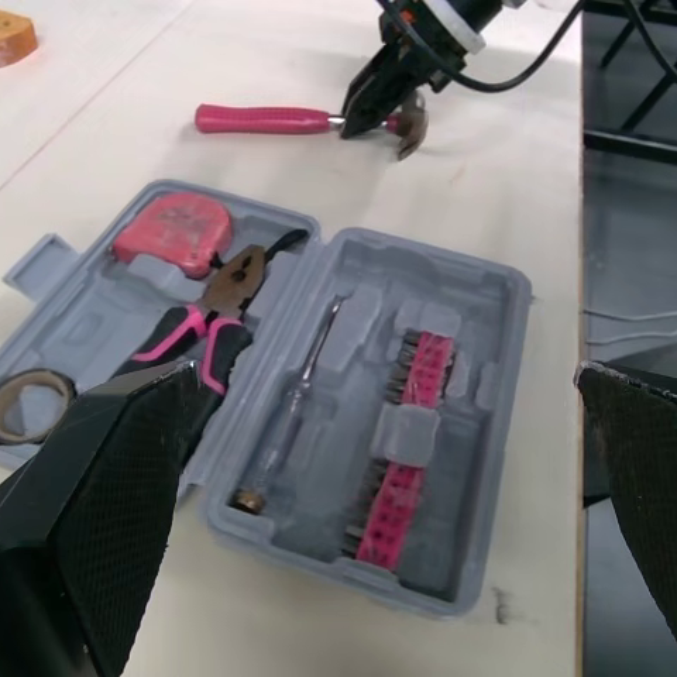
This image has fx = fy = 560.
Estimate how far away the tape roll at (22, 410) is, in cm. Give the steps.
Actual span ~ 4.0 cm
Endpoints: (0, 443), (50, 370)
Span in pixels = sqrt((50 - 0)**2 + (443 - 370)**2) = 88 px
Distance = focal length * actual span / span in pixels = 560 * 4.0 / 88 = 25.5 cm
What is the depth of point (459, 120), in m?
0.447
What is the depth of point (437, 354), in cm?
28.7
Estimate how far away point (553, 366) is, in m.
0.306
